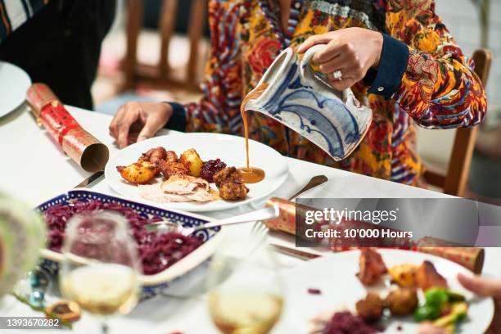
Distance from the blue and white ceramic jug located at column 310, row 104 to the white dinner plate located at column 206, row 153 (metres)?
Straight line: 0.284 metres.
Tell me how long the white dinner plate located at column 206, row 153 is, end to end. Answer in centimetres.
30.1 centimetres, roughly.
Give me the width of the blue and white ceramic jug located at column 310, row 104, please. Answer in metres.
0.171 metres
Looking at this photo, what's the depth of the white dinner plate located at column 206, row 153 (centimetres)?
About 164.4 centimetres from the camera.
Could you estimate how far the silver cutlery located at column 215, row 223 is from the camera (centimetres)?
130.2 centimetres.
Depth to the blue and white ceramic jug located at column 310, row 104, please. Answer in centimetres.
The depth is 142.1 centimetres.
